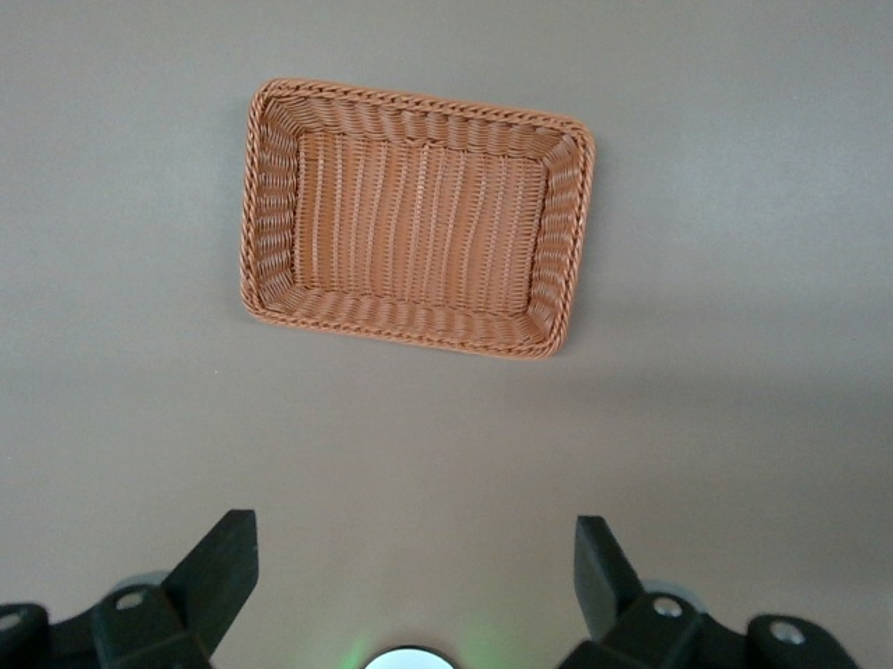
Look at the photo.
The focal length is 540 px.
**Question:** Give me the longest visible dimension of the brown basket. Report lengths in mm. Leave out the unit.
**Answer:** 343

